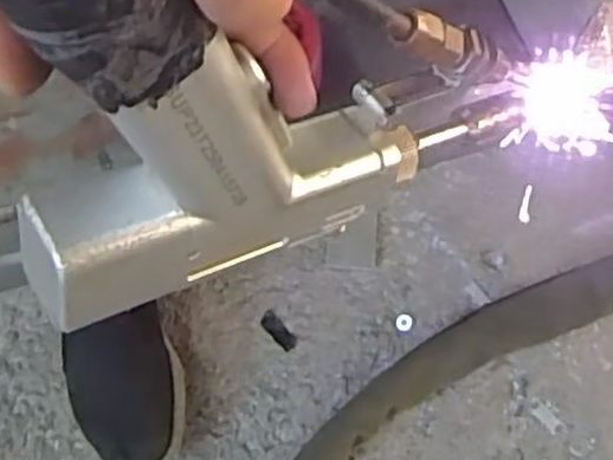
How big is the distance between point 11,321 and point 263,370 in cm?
25.9

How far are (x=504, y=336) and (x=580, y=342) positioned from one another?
8.4 centimetres

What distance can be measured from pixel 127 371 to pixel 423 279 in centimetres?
30.4

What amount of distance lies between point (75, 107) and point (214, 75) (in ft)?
0.655

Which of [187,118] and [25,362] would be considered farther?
[25,362]

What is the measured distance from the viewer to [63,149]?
0.379 meters

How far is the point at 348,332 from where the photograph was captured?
2.624ft

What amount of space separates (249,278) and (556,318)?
0.986 feet

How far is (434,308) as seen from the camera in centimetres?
80.3

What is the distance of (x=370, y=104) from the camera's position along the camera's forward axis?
0.297 meters

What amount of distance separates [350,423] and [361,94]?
0.489 meters

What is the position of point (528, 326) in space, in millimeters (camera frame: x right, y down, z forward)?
(207, 91, 757)

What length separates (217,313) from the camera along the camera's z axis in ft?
2.641

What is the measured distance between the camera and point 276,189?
26.6 cm

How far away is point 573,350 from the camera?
2.554 ft

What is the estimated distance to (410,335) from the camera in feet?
2.606

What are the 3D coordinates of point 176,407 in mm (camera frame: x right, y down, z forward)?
(-118, 162, 735)

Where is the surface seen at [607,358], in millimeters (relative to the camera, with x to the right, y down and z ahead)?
(288, 123, 776)

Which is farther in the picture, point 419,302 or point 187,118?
point 419,302

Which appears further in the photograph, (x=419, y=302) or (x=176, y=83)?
(x=419, y=302)

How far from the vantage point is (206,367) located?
785mm
